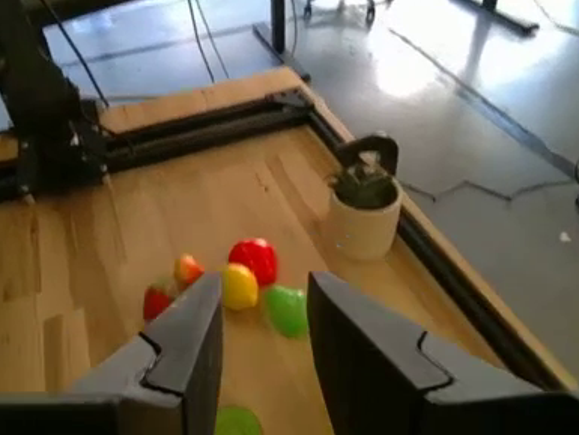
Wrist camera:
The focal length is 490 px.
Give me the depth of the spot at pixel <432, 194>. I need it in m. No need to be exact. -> The spot at pixel <432, 194> sits about 1.9 m away.
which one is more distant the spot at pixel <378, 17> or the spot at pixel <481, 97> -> The spot at pixel <378, 17> is the more distant one.
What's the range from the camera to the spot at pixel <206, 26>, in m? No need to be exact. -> It's about 3.0 m away.
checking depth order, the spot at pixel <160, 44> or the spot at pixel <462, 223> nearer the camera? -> It's the spot at pixel <462, 223>.
